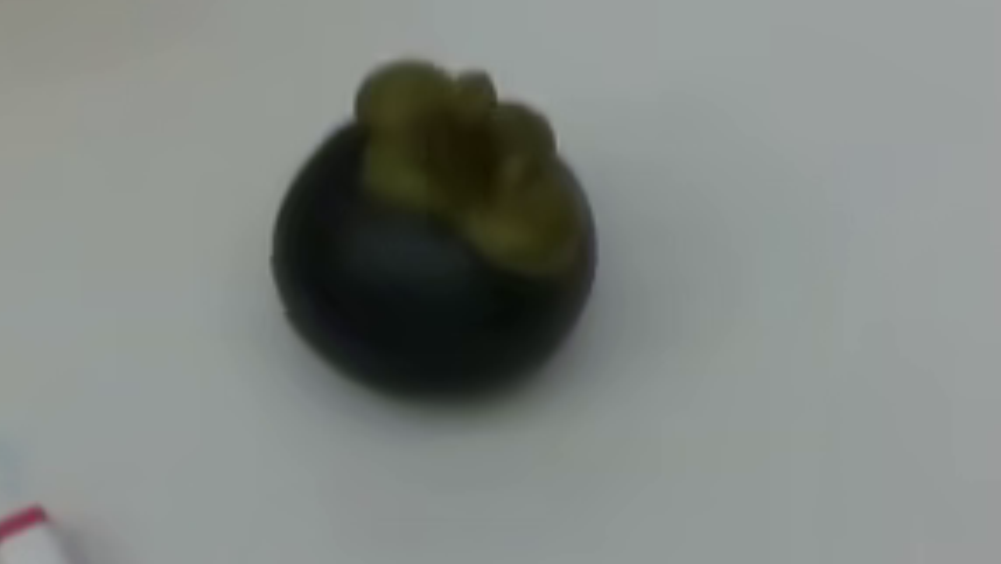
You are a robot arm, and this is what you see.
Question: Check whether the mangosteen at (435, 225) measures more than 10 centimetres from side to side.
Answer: Nope

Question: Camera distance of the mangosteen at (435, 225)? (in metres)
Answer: 0.379

